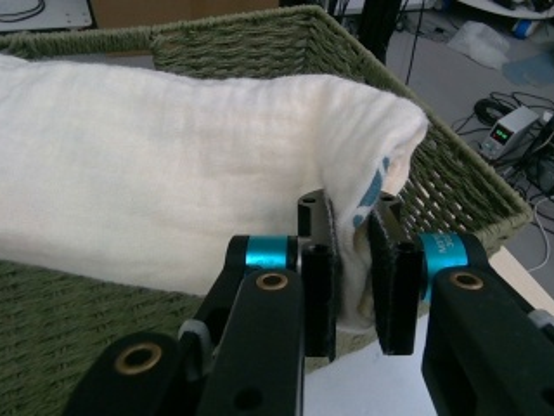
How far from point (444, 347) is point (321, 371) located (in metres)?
0.20

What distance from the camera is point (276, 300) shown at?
63 millimetres

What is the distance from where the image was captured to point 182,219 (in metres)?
0.14

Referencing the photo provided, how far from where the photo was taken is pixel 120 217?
137 millimetres

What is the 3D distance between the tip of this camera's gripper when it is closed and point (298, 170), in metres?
0.03

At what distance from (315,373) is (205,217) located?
0.538ft

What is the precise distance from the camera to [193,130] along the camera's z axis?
5.69 inches

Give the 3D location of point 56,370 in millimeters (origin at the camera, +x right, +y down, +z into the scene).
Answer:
(-133, 98, 237)

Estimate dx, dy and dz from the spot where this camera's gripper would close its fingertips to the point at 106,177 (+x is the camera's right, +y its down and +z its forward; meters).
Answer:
(-0.078, -0.017, 0.027)

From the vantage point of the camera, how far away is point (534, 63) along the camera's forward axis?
1.99 metres

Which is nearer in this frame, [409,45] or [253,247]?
[253,247]

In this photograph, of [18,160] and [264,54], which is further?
[264,54]

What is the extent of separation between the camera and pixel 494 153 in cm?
135.2

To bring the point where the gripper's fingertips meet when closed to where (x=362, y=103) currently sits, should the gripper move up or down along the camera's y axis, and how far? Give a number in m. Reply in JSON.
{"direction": "up", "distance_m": 0.040}

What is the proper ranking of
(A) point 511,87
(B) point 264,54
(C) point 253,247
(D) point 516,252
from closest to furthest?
(C) point 253,247 < (B) point 264,54 < (D) point 516,252 < (A) point 511,87

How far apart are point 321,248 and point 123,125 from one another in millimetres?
103

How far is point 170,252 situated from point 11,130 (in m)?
0.07

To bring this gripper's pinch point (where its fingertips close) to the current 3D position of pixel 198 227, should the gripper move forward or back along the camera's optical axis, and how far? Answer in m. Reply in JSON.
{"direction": "forward", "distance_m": 0.028}

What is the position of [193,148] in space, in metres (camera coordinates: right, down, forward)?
(-0.031, -0.022, 0.143)

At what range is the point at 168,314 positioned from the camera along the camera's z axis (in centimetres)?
26.3

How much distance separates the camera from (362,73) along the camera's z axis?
29.8 centimetres

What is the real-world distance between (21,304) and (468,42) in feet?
7.73

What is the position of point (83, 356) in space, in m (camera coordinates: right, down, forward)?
(-0.119, 0.092, 0.243)

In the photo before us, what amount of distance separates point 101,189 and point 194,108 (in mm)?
45

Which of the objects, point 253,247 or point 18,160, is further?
point 18,160

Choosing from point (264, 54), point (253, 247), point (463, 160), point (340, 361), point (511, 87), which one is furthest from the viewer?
point (511, 87)

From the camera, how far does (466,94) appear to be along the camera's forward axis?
173.8 cm
